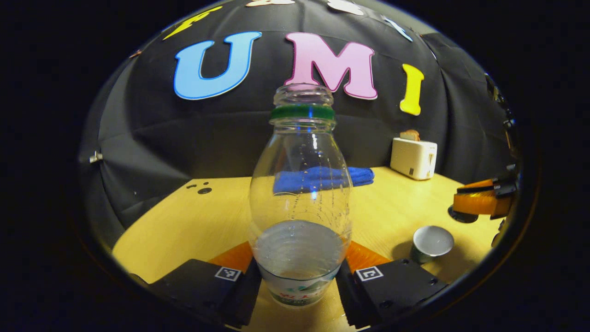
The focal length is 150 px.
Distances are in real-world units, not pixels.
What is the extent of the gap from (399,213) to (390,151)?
41.6 centimetres

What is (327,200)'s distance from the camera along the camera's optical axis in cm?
7.0

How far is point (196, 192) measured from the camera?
39.1 cm

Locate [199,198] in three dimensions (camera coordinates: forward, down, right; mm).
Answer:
(356, 102, -280)

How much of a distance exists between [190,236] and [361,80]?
2.329 feet

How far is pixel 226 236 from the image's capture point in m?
0.223

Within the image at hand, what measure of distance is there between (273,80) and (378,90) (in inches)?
15.75

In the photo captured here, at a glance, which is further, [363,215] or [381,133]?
[381,133]

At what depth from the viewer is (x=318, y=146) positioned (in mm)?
75

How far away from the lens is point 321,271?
0.214 feet

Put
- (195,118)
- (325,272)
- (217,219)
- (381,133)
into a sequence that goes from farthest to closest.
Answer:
1. (381,133)
2. (195,118)
3. (217,219)
4. (325,272)

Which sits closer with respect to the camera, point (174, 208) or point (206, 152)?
point (174, 208)

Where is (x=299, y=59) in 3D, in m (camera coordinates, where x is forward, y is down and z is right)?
(0.352, -0.399, 0.014)

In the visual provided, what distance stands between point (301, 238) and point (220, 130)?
461 millimetres

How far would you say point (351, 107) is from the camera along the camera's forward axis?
456 millimetres

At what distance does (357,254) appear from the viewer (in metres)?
0.082

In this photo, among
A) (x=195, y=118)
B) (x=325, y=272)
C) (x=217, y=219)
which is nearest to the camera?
(x=325, y=272)

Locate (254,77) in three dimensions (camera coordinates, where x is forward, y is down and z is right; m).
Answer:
(0.359, -0.317, -0.125)

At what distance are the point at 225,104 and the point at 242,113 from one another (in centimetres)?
6.8

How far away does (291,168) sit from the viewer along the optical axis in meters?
0.072

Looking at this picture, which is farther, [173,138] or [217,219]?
[173,138]

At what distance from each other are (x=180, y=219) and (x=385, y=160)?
0.783m

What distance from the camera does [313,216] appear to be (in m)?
0.068
